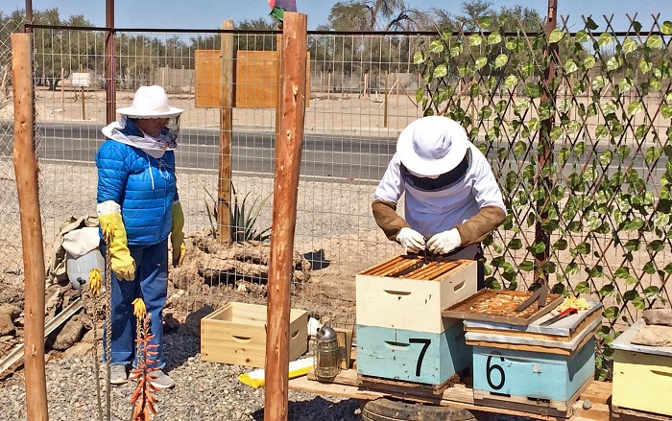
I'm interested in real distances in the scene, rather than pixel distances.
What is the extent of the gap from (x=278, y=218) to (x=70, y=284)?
14.0ft

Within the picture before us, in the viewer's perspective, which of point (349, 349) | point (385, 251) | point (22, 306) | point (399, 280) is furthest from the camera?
point (385, 251)

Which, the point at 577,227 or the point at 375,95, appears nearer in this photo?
the point at 577,227

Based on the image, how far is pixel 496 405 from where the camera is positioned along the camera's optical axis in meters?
4.37

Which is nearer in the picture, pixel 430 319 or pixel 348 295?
pixel 430 319

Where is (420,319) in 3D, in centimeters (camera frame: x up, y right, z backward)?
(-54, 42, -430)

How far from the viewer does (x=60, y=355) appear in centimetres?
665

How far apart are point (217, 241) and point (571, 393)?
4.71 meters

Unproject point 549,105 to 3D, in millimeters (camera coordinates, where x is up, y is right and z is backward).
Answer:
(692, 1412, -5766)

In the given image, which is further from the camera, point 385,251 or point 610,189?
point 385,251

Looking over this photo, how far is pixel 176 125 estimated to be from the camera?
6.01m

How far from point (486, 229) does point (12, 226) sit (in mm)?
7307

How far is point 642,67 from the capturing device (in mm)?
5406

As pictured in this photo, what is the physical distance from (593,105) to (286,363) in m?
2.86

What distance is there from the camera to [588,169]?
572 cm

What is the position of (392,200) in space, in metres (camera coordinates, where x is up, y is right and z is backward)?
(0.06, 0.33, -5.14)

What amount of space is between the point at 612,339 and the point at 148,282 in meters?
3.19

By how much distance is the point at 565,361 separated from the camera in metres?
4.17

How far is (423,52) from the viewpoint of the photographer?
608 centimetres

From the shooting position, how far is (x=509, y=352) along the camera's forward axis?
14.0 ft

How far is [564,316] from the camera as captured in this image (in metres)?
4.40

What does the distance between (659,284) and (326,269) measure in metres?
3.31

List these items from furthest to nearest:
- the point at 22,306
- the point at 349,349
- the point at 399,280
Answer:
the point at 22,306 → the point at 349,349 → the point at 399,280
